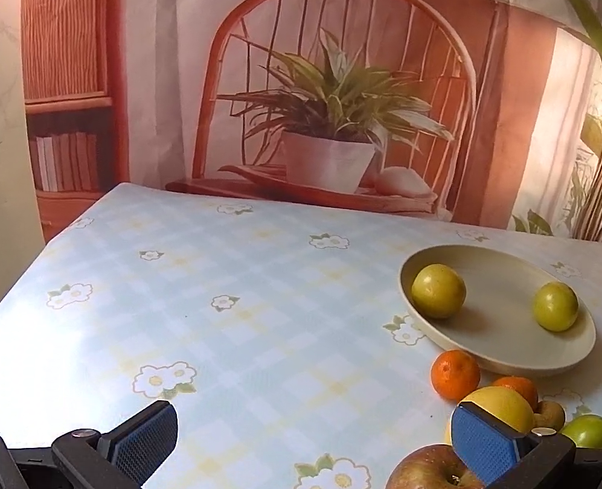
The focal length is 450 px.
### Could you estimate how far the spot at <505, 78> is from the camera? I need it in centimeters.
60.9 centimeters

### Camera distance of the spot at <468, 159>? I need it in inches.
26.6 inches

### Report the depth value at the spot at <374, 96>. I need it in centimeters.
63.4 centimeters

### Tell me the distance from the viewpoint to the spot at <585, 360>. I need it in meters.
0.348 meters

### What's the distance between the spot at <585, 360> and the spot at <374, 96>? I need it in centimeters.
45.5 centimeters

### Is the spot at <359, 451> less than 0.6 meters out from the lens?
yes

